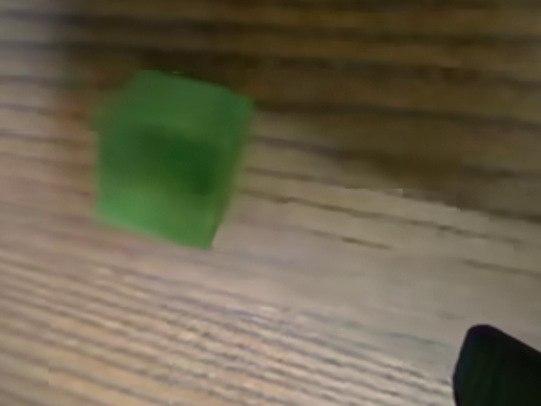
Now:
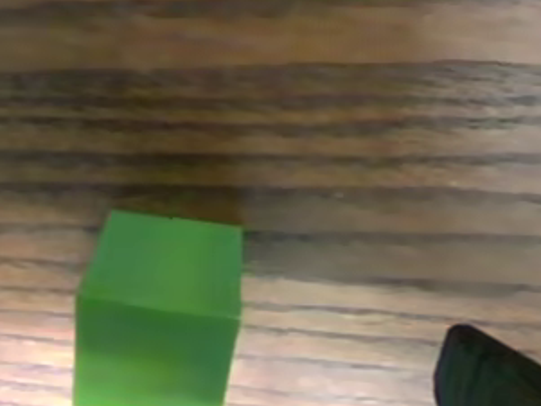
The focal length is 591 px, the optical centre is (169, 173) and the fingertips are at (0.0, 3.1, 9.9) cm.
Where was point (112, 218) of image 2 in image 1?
[137, 75]
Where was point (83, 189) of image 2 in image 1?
[118, 51]
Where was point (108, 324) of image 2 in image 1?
[122, 144]
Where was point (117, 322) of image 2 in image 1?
[129, 143]
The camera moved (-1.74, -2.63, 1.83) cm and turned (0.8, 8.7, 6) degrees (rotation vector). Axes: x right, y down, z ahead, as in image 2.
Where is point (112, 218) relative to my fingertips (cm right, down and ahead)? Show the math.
In image 1: (137, 75)
Lens distortion: small
With the camera's turn undone = (137, 75) rotated by (-0.8, -8.7, -6) degrees = (36, 90)
Parallax in y = 90 - 218 = -128 px
Pixels from centre = 90 - 173 = -83 px
Depth = (focal length × move down - pixels from centre × move ahead) / parallax = (591 × (-2.63) - (-83) × 1.83) / (-128) = (-1554.33 - (-151.89)) / (-128) = -1402.44 / (-128) = 11.0 cm
Right of the camera = (x - centre x) × depth / focal length = (112 - 169) × 11.0 / 591 = -1.1 cm
Down from the camera = (y - centre y) × depth / focal length = (218 - 173) × 11.0 / 591 = 0.8 cm
Offset = (right, down, depth) - fingertips = (-1.1, 0.8, 11.0) - (0.0, 3.1, 9.9) = (-1.1, -2.3, 1.1) cm
Between the fingers? no
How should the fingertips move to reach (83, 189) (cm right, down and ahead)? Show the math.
In image 1: (118, 51)
Lens distortion: small
With the camera's turn undone = (118, 51) rotated by (-0.8, -8.7, -6) degrees = (14, 67)
Parallax in y = 67 - 189 = -122 px
Pixels from centre = 67 - 173 = -106 px
Depth = (focal length × move down - pixels from centre × move ahead) / parallax = (591 × (-2.63) - (-106) × 1.83) / (-122) = (-1554.33 - (-193.98)) / (-122) = -1360.35 / (-122) = 11.2 cm
Right of the camera = (x - centre x) × depth / focal length = (83 - 169) × 11.2 / 591 = -1.6 cm
Down from the camera = (y - centre y) × depth / focal length = (189 - 173) × 11.2 / 591 = 0.3 cm
Offset = (right, down, depth) - fingertips = (-1.6, 0.3, 11.2) - (0.0, 3.1, 9.9) = (-1.6, -2.8, 1.3) cm
Between the fingers? no
